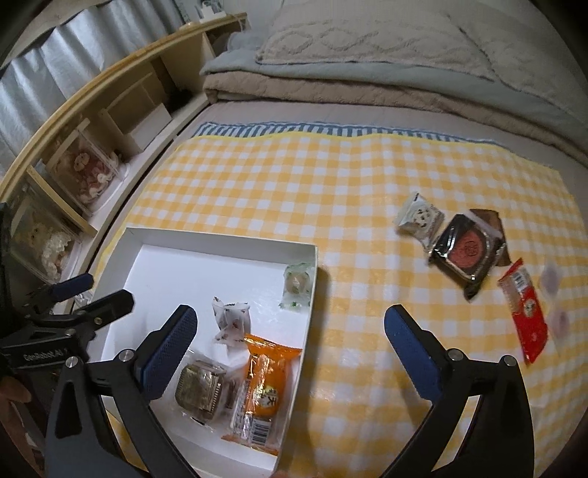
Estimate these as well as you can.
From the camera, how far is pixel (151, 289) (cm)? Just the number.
29.4
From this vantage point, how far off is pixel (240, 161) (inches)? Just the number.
16.2
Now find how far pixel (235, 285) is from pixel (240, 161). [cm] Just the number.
24.7
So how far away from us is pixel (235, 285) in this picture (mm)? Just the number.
278
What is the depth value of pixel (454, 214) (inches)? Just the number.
10.2
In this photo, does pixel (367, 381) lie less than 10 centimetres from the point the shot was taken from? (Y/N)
N
